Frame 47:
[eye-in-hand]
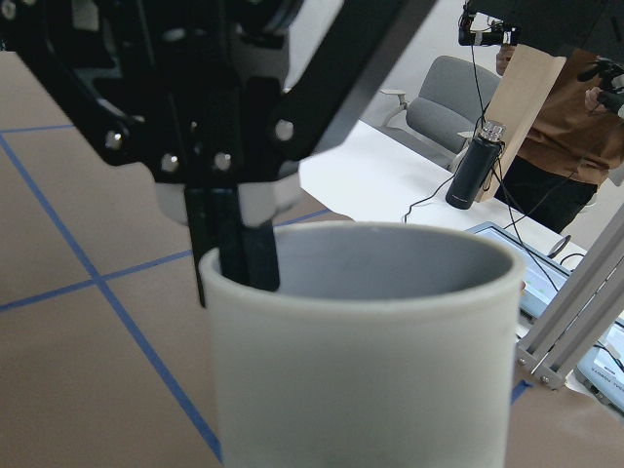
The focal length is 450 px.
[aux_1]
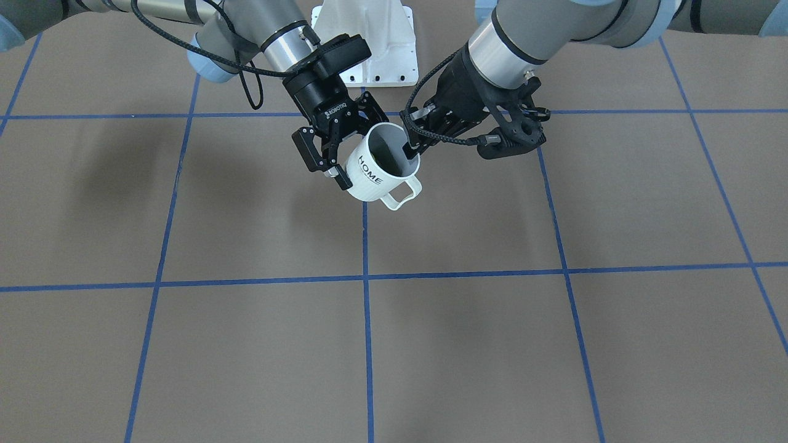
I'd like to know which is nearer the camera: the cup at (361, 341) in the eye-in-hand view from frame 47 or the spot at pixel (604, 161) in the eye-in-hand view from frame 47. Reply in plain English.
Between the cup at (361, 341) in the eye-in-hand view from frame 47 and the spot at pixel (604, 161) in the eye-in-hand view from frame 47, the lens is nearest to the cup at (361, 341) in the eye-in-hand view from frame 47.
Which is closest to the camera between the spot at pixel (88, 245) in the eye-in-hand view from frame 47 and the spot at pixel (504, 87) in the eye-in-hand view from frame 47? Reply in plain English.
Of the spot at pixel (88, 245) in the eye-in-hand view from frame 47 and the spot at pixel (504, 87) in the eye-in-hand view from frame 47, the shallower in depth is the spot at pixel (88, 245) in the eye-in-hand view from frame 47.
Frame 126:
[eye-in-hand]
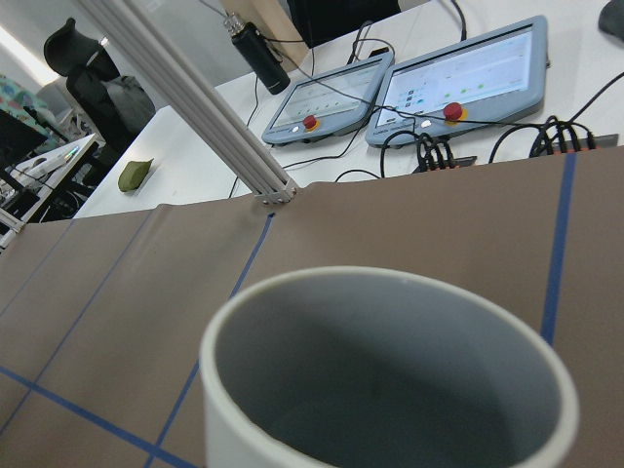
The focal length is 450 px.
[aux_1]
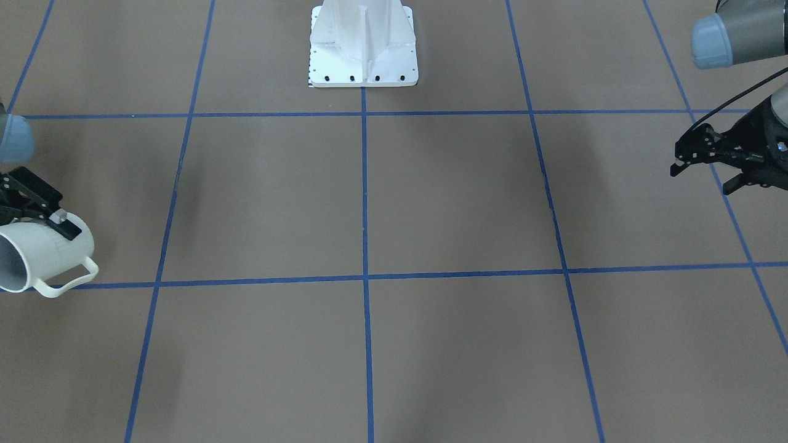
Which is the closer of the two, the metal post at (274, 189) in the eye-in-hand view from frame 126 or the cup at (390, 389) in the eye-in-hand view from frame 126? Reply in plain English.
Of the metal post at (274, 189) in the eye-in-hand view from frame 126 and the cup at (390, 389) in the eye-in-hand view from frame 126, the one in front from the camera's view is the cup.
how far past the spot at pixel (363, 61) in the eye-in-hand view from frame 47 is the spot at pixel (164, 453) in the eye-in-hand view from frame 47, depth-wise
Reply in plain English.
The range offset of the spot at pixel (164, 453) in the eye-in-hand view from frame 47 beyond the spot at pixel (363, 61) in the eye-in-hand view from frame 47 is 275 mm.
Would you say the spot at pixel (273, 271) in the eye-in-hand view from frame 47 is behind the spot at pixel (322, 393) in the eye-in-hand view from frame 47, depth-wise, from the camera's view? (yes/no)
Yes.
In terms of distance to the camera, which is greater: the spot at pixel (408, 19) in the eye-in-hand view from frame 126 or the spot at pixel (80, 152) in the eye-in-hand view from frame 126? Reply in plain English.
Between the spot at pixel (80, 152) in the eye-in-hand view from frame 126 and the spot at pixel (408, 19) in the eye-in-hand view from frame 126, the one that lies farther from the camera is the spot at pixel (80, 152) in the eye-in-hand view from frame 126.
